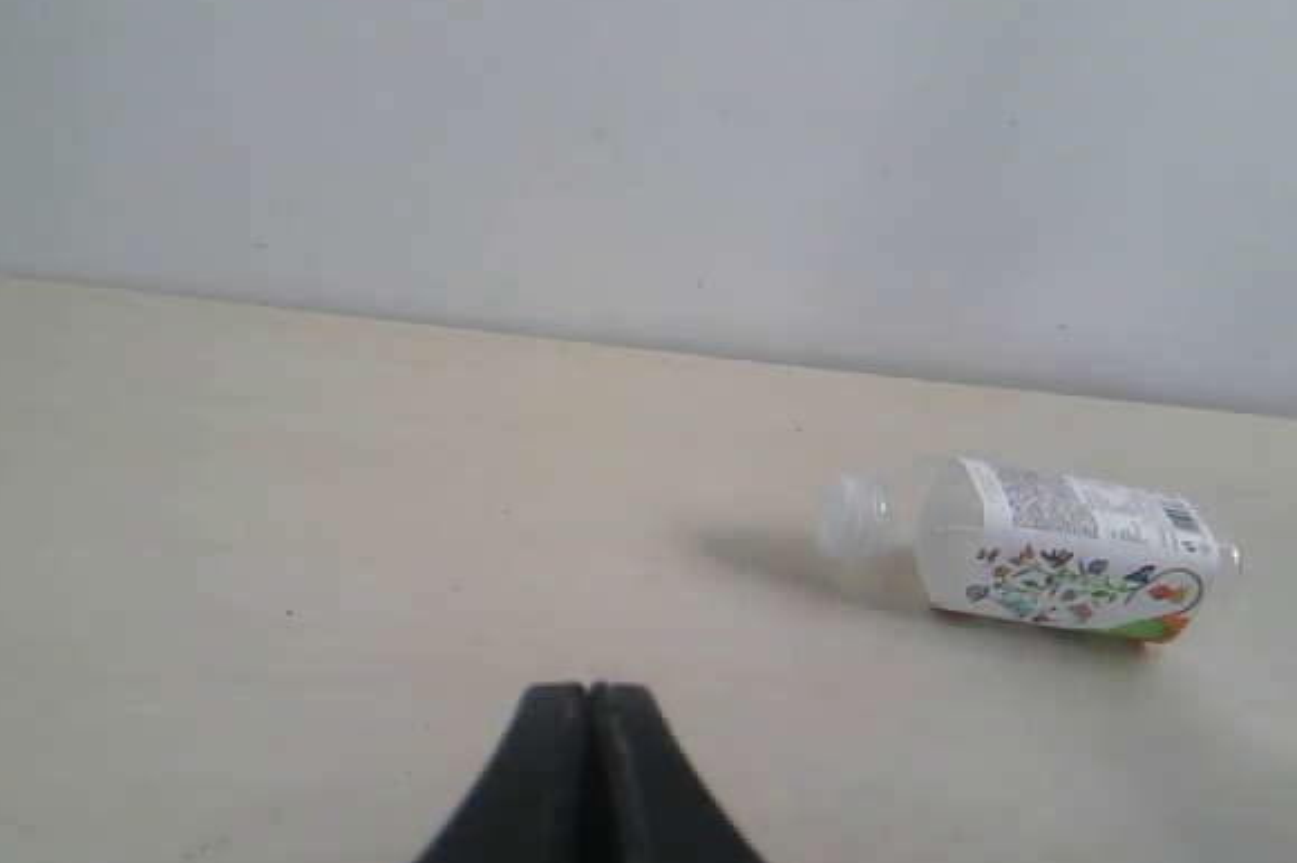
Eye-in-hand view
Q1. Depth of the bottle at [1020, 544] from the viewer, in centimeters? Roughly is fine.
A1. Estimated at 48 cm.

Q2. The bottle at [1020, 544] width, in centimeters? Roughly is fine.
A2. roughly 7 cm

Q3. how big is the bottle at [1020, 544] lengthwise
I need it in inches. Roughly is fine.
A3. It's 7 in long.

